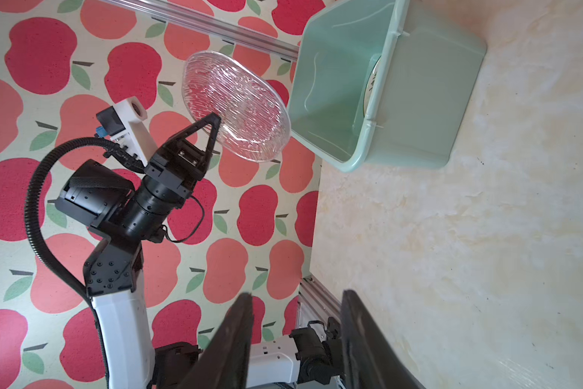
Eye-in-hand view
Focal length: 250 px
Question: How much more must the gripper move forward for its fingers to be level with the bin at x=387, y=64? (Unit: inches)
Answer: ~10.6 in

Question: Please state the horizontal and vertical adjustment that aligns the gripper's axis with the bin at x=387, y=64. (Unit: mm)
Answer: Right: 119 mm / up: 45 mm

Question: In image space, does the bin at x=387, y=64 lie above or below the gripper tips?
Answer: Above

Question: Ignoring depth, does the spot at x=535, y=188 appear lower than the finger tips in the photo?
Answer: No

